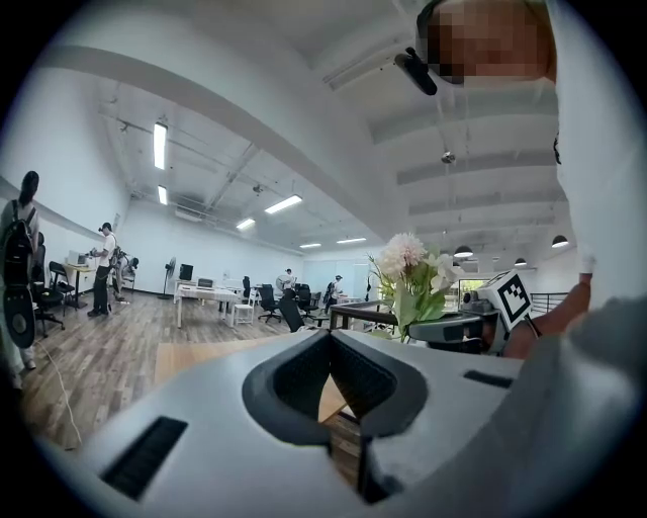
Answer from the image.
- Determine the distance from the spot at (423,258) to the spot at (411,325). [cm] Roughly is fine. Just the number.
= 10
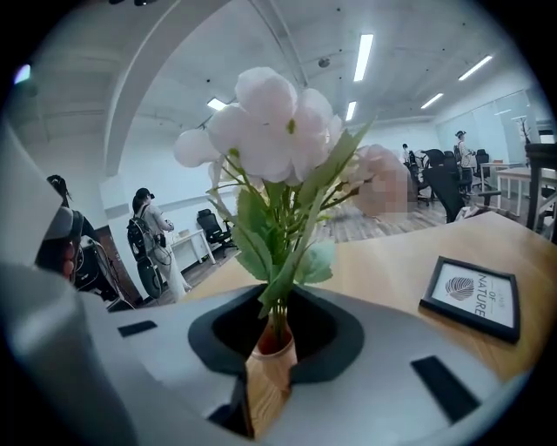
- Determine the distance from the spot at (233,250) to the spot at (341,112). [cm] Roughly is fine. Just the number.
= 568
